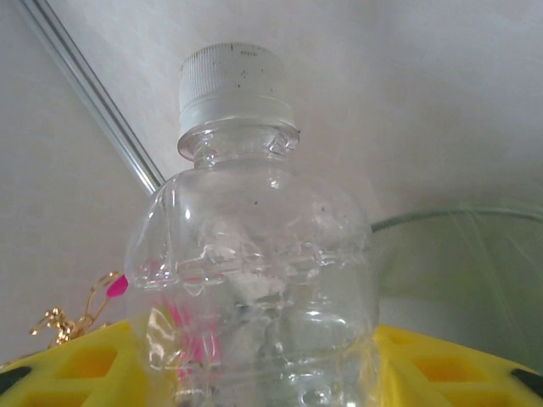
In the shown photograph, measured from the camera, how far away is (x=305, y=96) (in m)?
0.366

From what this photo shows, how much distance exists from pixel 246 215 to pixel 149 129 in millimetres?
610

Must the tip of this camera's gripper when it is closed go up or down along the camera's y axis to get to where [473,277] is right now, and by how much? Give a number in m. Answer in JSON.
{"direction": "down", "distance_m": 0.035}

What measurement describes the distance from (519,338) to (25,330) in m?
0.715

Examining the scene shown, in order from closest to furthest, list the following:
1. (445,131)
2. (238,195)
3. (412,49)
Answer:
(238,195) → (412,49) → (445,131)

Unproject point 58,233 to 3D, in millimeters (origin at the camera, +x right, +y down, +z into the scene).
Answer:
(-393, 50, 611)

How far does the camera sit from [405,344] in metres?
0.074

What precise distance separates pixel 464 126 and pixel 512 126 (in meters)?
0.034

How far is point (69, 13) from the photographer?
0.566 metres

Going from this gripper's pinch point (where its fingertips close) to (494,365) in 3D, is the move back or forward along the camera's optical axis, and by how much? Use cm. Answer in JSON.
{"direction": "back", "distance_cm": 2.8}

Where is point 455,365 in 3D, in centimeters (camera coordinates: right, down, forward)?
(3.7, 3.2, 6.6)

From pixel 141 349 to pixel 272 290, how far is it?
0.031 meters

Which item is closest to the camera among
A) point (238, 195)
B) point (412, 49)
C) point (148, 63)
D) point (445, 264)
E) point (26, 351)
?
point (238, 195)

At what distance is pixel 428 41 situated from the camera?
0.869ft

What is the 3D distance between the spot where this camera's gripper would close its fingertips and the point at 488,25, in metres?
0.268

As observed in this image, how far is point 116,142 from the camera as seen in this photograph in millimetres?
690

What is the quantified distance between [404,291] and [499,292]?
9.0 centimetres

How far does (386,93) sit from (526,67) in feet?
0.345

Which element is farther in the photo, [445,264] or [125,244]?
[125,244]

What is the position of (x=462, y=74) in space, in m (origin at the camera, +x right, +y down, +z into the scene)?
(0.153, -0.106, 0.264)

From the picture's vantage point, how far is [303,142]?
409 millimetres

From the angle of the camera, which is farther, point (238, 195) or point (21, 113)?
point (21, 113)

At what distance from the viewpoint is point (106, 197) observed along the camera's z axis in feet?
2.211

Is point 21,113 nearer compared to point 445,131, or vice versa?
point 445,131

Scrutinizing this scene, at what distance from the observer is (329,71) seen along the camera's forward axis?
0.331m

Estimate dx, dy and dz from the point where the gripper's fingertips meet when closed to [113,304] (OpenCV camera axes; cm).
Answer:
(-31.8, 16.2, 57.4)

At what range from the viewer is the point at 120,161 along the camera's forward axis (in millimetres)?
698
